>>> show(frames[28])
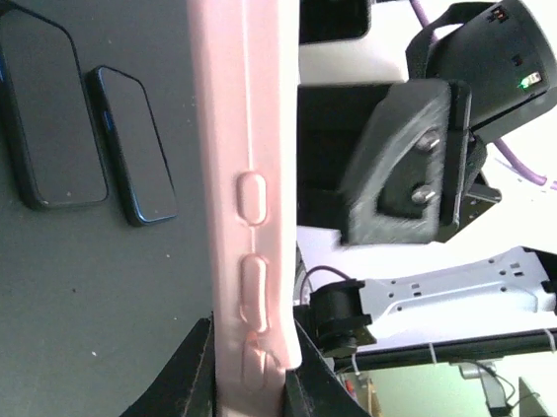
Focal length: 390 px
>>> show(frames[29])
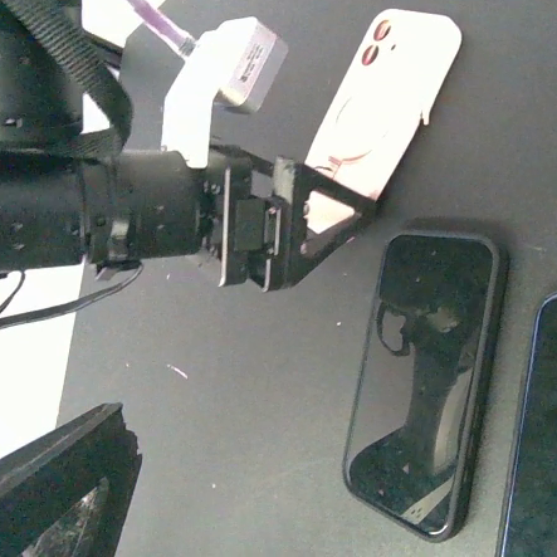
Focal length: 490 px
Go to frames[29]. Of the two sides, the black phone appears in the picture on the right.
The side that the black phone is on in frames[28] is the left.
